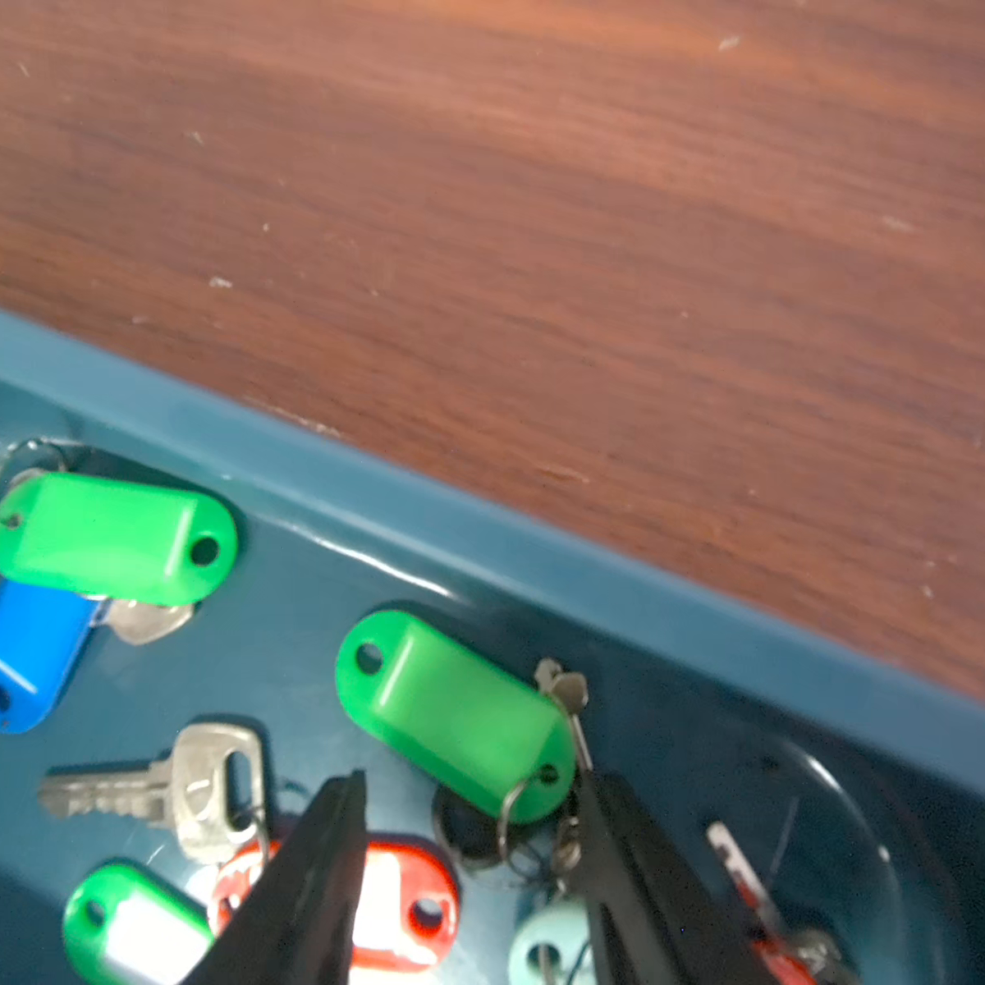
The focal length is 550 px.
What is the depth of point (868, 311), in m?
0.11
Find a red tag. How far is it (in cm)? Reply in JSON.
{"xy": [405, 921], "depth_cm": 10.8}
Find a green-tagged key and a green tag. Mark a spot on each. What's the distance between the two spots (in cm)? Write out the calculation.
Green-tagged key: pixel (421, 692), depth ~ 10.8 cm
Green tag: pixel (137, 935), depth ~ 11.6 cm
Gap across the image ~ 7.8 cm
Depth gap = 11.6 - 10.8 = 0.8 cm
Straight-line distance = sqrt(gap across the image**2 + depth gap**2) = sqrt(7.8**2 + 0.8**2) = 7.8 cm
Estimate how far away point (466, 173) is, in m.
0.12
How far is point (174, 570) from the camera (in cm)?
11.4
